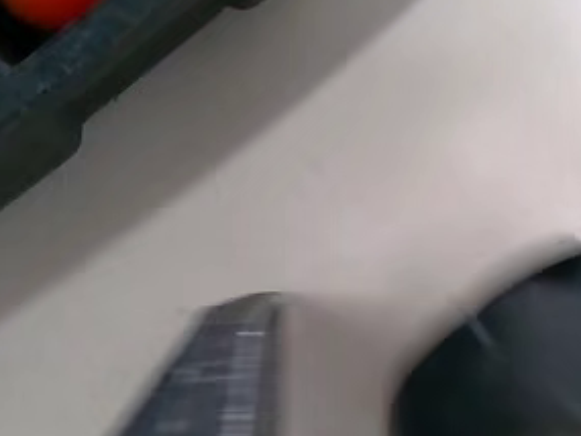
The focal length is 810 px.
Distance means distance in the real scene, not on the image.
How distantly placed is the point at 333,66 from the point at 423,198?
23 mm

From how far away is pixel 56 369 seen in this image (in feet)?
0.384

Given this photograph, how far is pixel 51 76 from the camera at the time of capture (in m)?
0.097

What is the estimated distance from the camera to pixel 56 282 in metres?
0.118

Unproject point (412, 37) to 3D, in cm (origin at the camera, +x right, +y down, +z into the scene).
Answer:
(1.8, -2.5, 11.7)

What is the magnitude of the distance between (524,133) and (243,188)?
0.040 m

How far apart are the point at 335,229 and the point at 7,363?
52mm

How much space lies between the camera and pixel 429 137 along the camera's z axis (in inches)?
4.51

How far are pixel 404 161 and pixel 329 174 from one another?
1.1 cm

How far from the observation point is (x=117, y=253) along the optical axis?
0.386ft

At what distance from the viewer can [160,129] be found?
0.119 metres

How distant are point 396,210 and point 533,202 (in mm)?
19

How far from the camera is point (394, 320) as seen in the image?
111mm

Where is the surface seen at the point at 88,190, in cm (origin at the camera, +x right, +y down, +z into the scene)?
(-2.9, -0.4, 11.9)

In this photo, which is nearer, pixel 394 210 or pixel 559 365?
pixel 559 365

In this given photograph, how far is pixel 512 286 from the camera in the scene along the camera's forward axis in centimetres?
8.9

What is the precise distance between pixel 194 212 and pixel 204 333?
35 millimetres

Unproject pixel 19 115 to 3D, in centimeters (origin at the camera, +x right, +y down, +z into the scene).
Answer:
(-3.2, -1.2, 9.8)

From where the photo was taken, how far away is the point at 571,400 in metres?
0.075
